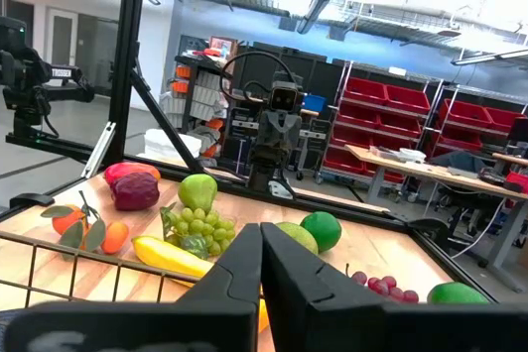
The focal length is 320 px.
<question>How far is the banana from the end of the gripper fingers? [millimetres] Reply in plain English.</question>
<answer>That's about 320 millimeters.</answer>
